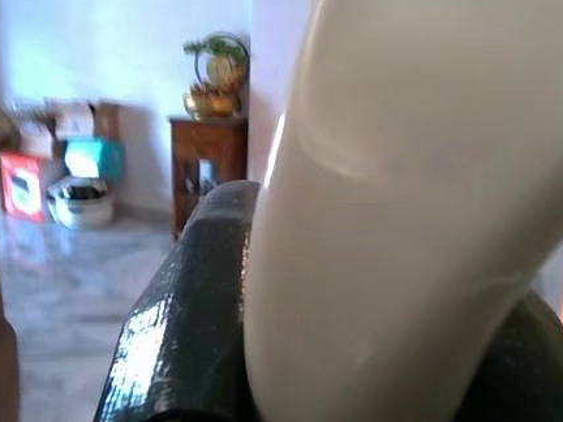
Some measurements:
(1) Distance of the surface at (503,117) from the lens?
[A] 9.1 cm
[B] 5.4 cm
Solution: [B] 5.4 cm
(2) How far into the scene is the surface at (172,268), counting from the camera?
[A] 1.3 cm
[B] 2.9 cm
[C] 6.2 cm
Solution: [C] 6.2 cm
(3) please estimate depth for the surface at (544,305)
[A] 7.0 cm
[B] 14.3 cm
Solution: [A] 7.0 cm
